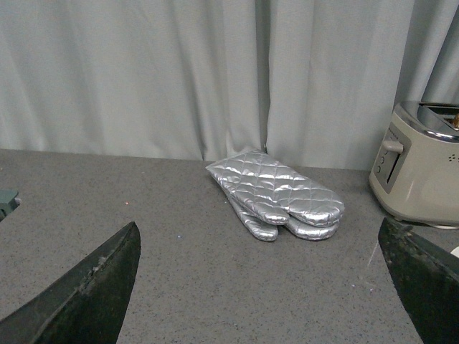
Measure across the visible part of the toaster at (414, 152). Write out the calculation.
Physical size ≈ 22.9 cm
Endpoints: (414, 102), (414, 221)
Size in pixels = 221 - 102 = 119 px
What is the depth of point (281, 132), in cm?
64.3
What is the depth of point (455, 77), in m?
0.556
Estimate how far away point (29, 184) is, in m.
0.604
